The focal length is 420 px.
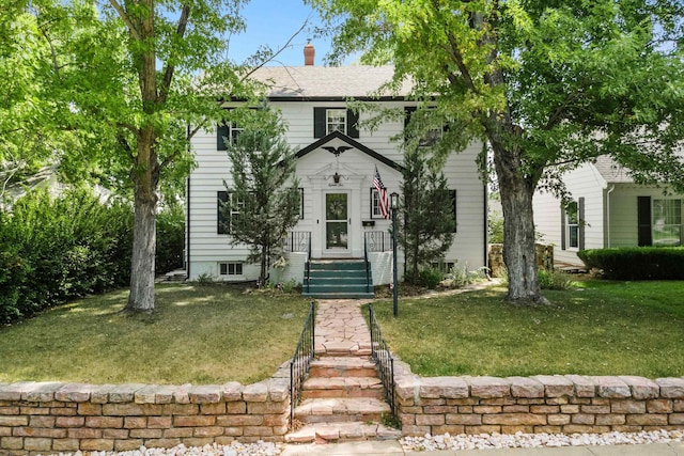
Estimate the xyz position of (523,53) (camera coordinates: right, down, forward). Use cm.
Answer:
(345, -331, 802)

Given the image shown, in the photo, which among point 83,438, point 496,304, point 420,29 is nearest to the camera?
point 83,438

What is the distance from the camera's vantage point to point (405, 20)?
21.8 feet

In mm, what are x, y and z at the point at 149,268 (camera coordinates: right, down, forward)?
(-4063, 855, 8883)

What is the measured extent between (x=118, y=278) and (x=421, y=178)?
9373mm

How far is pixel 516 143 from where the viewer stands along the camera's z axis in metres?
8.23

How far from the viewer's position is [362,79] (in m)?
14.7

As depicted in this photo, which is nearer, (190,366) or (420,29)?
(190,366)

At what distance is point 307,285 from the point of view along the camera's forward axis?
11.0 m

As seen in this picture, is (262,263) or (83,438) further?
(262,263)

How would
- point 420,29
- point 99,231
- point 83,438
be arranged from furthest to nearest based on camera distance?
point 99,231 > point 420,29 > point 83,438

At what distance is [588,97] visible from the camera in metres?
8.18

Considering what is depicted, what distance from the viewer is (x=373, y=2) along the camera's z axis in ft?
24.3

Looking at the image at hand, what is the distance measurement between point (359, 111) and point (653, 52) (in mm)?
7533

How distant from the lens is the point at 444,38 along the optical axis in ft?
23.7

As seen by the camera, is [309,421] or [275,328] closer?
[309,421]

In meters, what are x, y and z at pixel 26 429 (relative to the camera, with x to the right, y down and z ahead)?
(-3.46, 2.21, 4.62)

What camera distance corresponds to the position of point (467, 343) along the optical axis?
6547 mm

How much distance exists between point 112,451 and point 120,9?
293 inches

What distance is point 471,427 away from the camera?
4.67m

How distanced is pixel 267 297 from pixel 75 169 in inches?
222

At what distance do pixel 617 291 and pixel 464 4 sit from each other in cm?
827

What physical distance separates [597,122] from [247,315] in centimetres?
821
